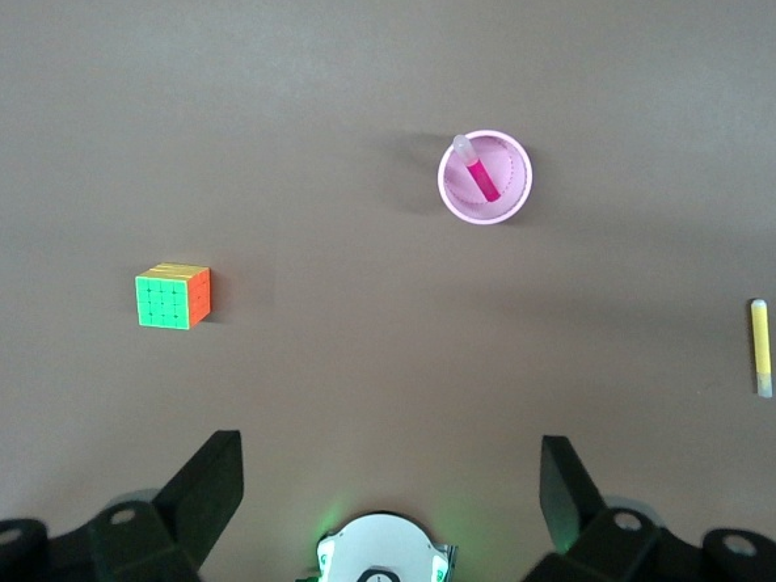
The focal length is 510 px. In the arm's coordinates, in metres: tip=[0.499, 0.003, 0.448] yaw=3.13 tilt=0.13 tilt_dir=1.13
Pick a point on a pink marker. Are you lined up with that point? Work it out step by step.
Pink marker: pixel (464, 150)
Where the gripper would land: (435, 245)
Gap right in the image ~ 0.033 m
Gap up in the image ~ 0.107 m
Image right, in the arm's axes = (cos(yaw), sin(yaw)) = (cos(3.13), sin(3.13)) = (-1.000, 0.012)
Image up, in the arm's axes = (-sin(yaw), cos(yaw)) = (-0.012, -1.000)
Move = gap right * image right + gap up * image up = 0.033 * (-1.000, 0.012) + 0.107 * (-0.012, -1.000) = (-0.034, -0.107) m
Goal = tip + move = (0.499, 0.003) + (-0.034, -0.107) = (0.465, -0.104) m
Distance to move = sqrt((-0.034)**2 + (-0.107)**2) = 0.112 m
Lined up (within 0.02 m)? 0.112 >= 0.02, so no
